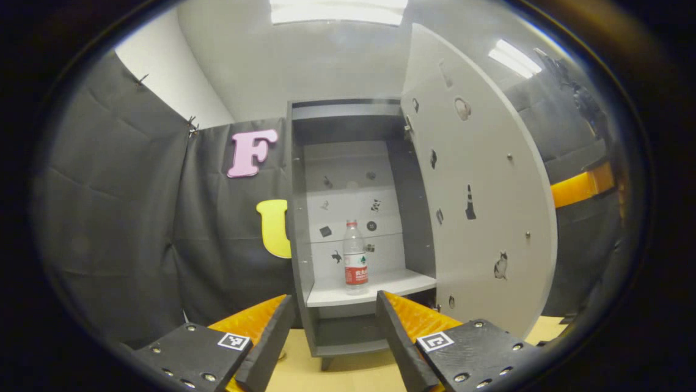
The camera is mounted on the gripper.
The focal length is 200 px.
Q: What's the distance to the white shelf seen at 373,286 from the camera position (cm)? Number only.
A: 54.9
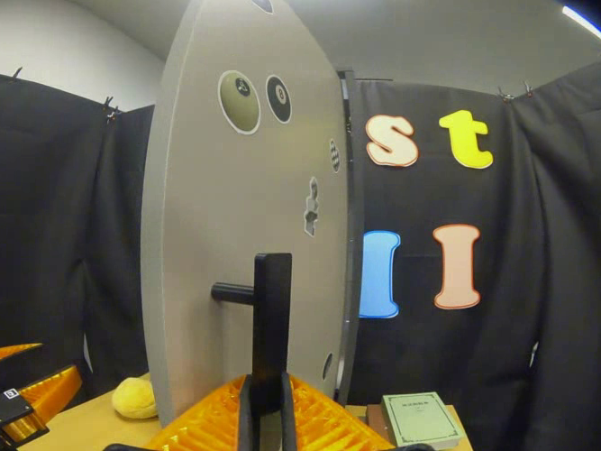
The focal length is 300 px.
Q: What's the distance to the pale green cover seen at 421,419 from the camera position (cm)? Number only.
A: 49.4
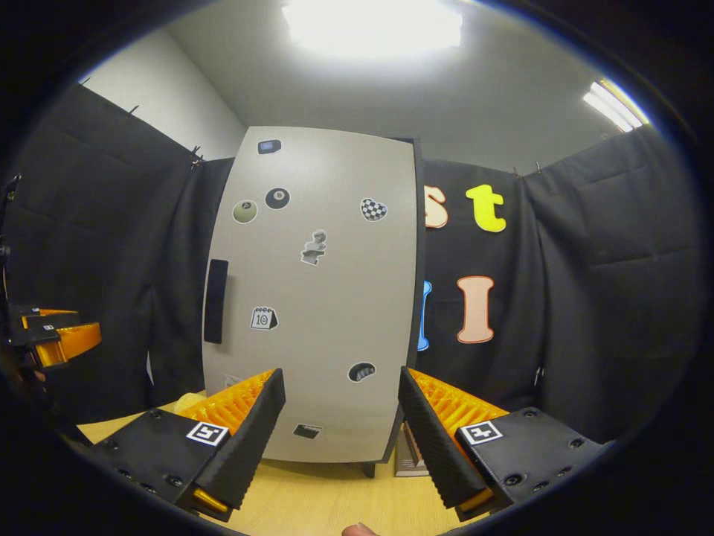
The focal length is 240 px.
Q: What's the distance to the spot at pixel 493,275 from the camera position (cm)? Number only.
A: 88.7
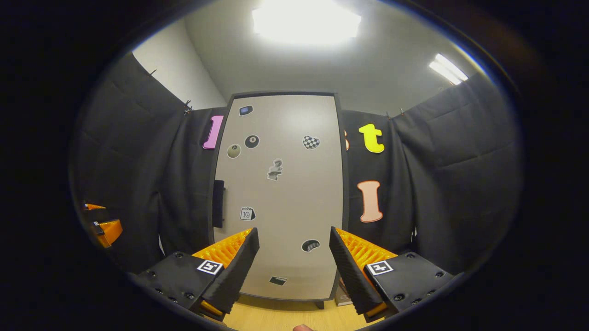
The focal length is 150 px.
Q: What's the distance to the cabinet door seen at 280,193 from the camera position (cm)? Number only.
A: 38.1
